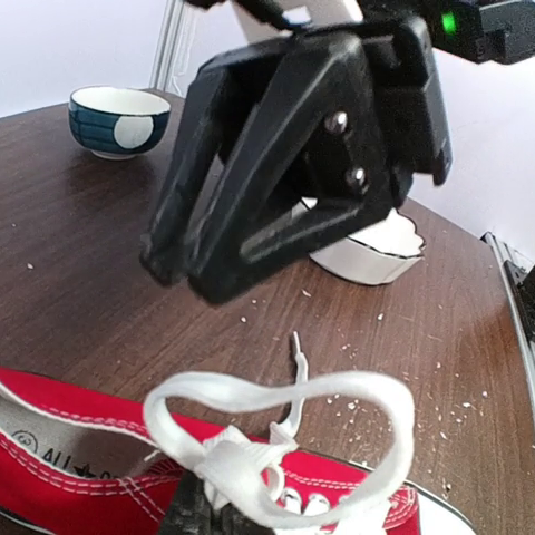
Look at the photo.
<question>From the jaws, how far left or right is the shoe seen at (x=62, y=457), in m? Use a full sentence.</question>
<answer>The arm's lateral step to align the jaws with the shoe seen at (x=62, y=457) is 0.051 metres left.</answer>
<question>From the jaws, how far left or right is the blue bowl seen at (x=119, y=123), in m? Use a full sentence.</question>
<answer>The arm's lateral step to align the jaws with the blue bowl seen at (x=119, y=123) is 0.094 metres left.</answer>
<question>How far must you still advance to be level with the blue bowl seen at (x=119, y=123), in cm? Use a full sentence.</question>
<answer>Moving straight along its axis, the tool tip reaches the level of the blue bowl seen at (x=119, y=123) after 30.3 centimetres.</answer>
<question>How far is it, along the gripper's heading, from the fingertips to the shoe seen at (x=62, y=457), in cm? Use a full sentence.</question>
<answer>Projected onto the approach axis, the distance from the fingertips to the shoe seen at (x=62, y=457) comes to 1.1 centimetres.</answer>
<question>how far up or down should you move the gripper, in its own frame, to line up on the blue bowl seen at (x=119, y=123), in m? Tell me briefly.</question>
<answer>Go 0.086 metres up.</answer>
